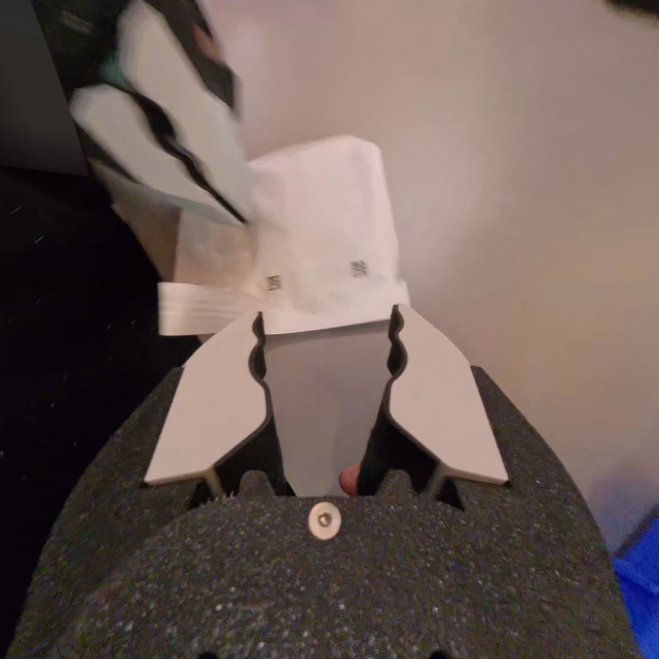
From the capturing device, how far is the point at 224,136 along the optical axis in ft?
0.450

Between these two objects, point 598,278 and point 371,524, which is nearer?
point 371,524

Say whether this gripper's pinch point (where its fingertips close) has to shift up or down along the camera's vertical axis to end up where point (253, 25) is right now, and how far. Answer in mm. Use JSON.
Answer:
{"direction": "up", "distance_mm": 341}

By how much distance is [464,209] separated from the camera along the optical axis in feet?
0.666

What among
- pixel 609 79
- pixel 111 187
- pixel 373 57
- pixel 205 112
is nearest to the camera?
pixel 205 112

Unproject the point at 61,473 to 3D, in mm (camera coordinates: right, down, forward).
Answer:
(-172, 93, 178)

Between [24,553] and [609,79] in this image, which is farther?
[609,79]

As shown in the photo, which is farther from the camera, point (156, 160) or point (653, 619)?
point (156, 160)

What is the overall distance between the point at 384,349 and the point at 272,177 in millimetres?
185

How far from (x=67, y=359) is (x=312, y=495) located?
0.194m

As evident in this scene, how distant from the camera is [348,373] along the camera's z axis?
187 millimetres

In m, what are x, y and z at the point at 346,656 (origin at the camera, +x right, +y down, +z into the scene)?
(0.002, 0.043, 0.036)

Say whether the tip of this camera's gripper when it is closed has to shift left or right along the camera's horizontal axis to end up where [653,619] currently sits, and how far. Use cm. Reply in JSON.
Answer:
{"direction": "right", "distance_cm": 11.0}

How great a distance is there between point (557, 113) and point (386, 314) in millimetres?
204

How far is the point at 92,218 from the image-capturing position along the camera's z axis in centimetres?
25.5

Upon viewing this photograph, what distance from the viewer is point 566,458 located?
0.150 metres

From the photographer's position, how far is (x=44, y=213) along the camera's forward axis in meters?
0.221

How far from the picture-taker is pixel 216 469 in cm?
6.2

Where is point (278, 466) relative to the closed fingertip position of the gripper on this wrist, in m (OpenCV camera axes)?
(-0.032, 0.100, 0.037)

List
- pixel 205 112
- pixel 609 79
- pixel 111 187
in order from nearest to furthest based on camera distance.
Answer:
pixel 205 112
pixel 609 79
pixel 111 187

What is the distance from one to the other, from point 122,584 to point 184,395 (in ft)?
0.143

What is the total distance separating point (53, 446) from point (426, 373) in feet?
0.764

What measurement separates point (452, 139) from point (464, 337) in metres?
0.164

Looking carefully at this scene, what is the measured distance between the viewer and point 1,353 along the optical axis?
0.168 m

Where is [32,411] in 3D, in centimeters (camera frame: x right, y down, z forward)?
(-18.3, 5.1, 17.1)

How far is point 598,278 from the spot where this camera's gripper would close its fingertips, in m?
0.172

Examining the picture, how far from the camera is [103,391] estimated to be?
0.677 feet
